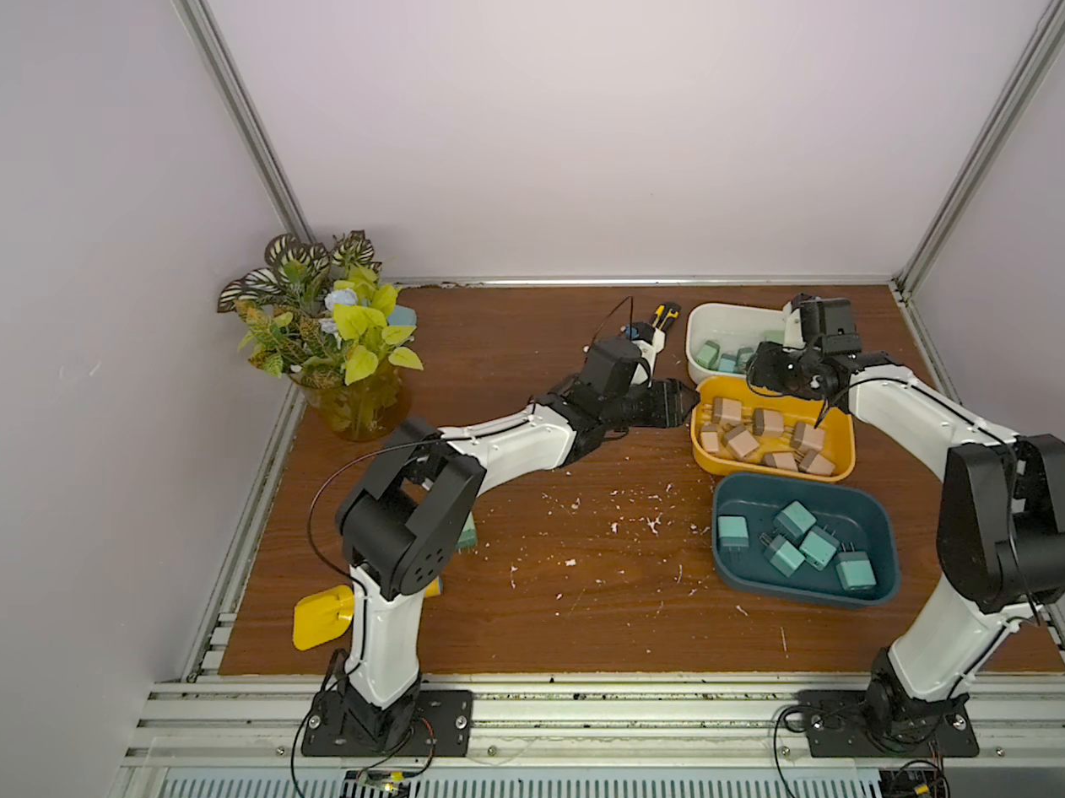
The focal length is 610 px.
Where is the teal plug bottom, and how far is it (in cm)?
(786, 558), 83.7 cm
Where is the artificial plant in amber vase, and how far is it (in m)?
(335, 331), 0.821 m
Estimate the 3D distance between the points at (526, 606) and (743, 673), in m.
0.298
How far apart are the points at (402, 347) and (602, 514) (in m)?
0.385
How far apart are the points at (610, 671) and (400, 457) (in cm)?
45.7
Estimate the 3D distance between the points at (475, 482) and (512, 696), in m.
0.430
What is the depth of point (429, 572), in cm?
52.8
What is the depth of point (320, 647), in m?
0.811
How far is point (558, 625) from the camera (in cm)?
83.3
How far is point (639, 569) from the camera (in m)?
0.870
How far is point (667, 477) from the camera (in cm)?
97.3
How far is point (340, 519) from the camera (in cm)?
53.2
